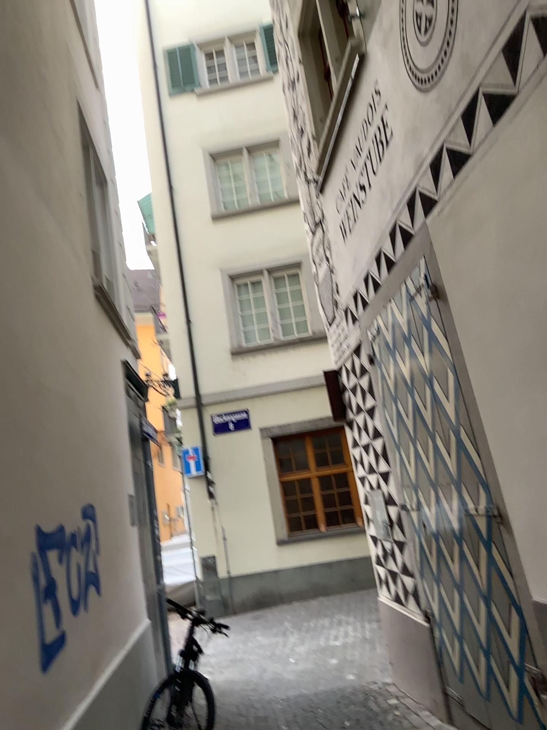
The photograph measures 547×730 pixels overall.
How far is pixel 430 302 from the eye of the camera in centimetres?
330

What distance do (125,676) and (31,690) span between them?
2.32m

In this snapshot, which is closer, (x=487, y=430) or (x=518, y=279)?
(x=518, y=279)

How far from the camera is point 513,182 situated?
91.8 inches

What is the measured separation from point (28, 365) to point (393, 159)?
2279 mm

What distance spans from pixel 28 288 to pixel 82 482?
1.38 meters

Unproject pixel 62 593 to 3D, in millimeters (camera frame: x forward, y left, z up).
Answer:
(2992, 1042, -1131)

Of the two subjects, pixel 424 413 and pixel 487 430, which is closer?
pixel 487 430

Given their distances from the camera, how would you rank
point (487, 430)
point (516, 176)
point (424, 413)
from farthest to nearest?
point (424, 413), point (487, 430), point (516, 176)

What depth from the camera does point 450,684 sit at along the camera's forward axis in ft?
12.8

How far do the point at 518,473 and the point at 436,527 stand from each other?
1.26 meters

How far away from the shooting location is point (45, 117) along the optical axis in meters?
4.17

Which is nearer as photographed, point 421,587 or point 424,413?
point 424,413

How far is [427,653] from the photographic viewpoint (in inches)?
173

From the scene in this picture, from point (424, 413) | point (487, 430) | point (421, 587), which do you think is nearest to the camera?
point (487, 430)

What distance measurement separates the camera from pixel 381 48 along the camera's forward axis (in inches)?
139

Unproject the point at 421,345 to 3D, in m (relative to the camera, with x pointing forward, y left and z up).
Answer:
(3.55, -0.86, 0.10)

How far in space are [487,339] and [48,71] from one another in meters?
3.81

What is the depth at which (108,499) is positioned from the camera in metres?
4.71

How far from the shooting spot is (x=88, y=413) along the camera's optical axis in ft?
14.4

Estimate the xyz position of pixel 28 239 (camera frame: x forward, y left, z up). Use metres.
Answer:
(3.15, 1.27, 0.64)

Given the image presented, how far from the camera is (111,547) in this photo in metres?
4.51

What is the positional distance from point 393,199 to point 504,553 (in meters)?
2.01
